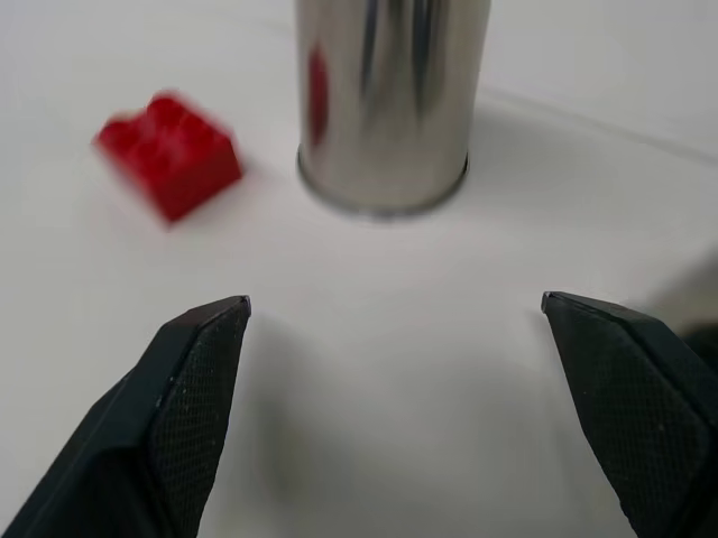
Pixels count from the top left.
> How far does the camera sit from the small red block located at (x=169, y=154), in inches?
about 5.7 inches
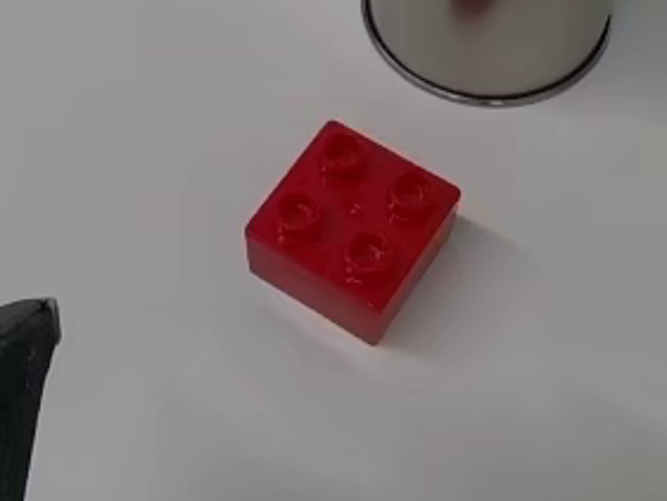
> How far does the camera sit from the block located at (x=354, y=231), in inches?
about 7.2 inches
